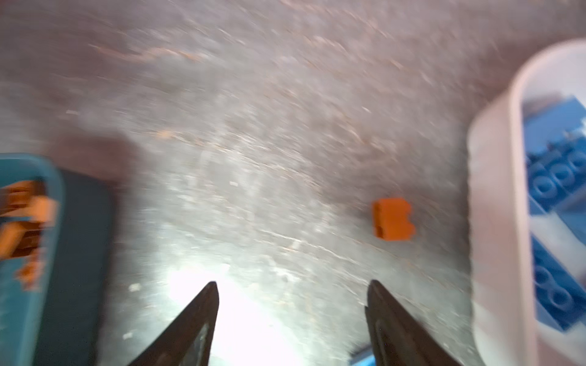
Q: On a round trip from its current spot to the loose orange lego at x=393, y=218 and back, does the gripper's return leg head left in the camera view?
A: yes
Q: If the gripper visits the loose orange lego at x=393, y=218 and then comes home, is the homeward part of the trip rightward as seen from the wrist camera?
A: no
